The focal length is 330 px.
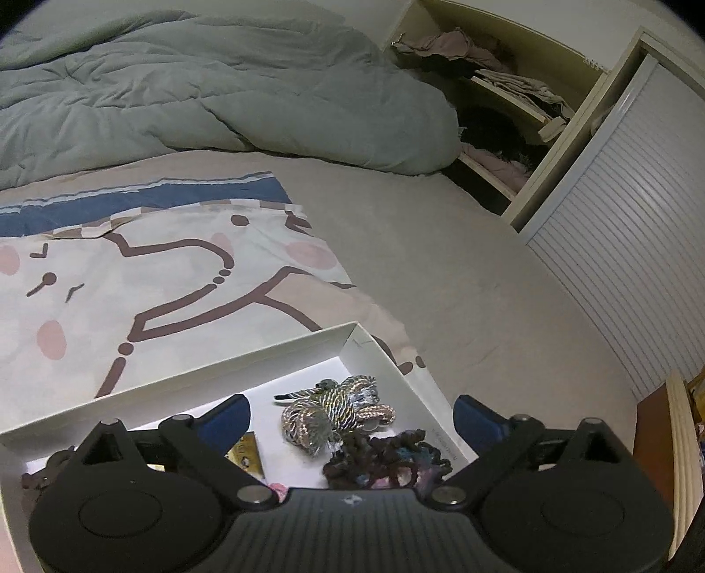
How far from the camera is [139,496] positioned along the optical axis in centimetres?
5.1

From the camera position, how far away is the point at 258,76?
55.1 cm

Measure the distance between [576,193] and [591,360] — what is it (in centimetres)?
47.7

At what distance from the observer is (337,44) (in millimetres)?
719

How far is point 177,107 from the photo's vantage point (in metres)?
0.421

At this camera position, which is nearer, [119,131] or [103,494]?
[103,494]

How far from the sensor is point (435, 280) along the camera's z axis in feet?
1.739

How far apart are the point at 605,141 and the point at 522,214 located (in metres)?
0.364

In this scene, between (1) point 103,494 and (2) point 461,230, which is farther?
(2) point 461,230

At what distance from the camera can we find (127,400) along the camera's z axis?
0.176 metres

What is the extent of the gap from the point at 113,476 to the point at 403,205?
0.706 metres

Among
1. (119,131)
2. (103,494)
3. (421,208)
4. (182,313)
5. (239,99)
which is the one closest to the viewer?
(103,494)

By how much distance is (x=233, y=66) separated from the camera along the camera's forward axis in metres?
0.569

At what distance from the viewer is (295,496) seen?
0.197 ft

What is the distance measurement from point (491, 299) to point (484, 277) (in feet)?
0.207

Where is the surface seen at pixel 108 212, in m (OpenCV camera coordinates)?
(-0.304, -0.136, 0.311)

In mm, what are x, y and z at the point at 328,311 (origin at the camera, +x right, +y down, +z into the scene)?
(-24, -10, 343)

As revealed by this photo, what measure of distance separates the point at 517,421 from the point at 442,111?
39.01 inches

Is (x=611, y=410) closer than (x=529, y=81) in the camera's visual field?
Yes

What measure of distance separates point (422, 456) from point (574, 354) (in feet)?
1.898

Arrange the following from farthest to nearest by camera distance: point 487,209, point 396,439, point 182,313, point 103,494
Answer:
point 487,209, point 182,313, point 396,439, point 103,494

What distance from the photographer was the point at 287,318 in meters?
0.320

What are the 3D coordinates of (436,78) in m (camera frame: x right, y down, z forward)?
(0.310, -0.880, 0.923)
